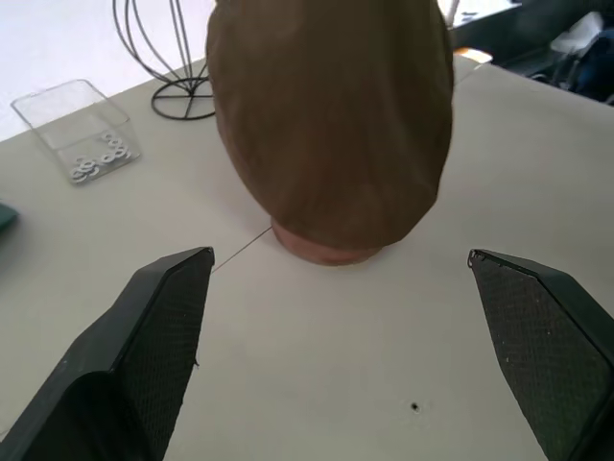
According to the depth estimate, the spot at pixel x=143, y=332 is 6cm from the camera.
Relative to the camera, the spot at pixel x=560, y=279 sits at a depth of 7cm.
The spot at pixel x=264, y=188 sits 30cm from the camera.
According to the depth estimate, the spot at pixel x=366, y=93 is 24cm from the camera.
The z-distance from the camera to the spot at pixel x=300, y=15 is 22cm.
